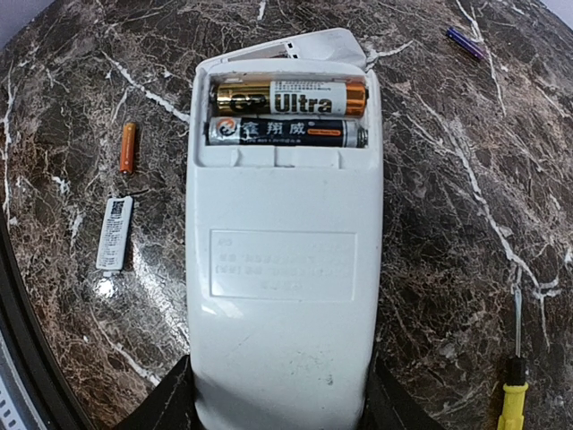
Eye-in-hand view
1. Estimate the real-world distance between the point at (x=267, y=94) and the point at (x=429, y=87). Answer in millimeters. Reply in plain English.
The distance separating the point at (x=267, y=94) and the point at (x=429, y=87) is roughly 201 mm.
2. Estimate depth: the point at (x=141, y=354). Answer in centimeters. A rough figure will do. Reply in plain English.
The point at (x=141, y=354) appears at a camera distance of 18 cm.
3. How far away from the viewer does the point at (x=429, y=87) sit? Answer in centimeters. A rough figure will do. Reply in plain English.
Looking through the camera, the point at (x=429, y=87) is about 22 cm away.
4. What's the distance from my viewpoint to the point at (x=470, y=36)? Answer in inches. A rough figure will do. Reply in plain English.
The point at (x=470, y=36) lies at roughly 9 in from the camera.
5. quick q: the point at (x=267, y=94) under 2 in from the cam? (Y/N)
N
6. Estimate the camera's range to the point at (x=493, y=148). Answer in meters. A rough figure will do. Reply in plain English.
From where the picture was taken, the point at (x=493, y=148) is about 0.20 m away.
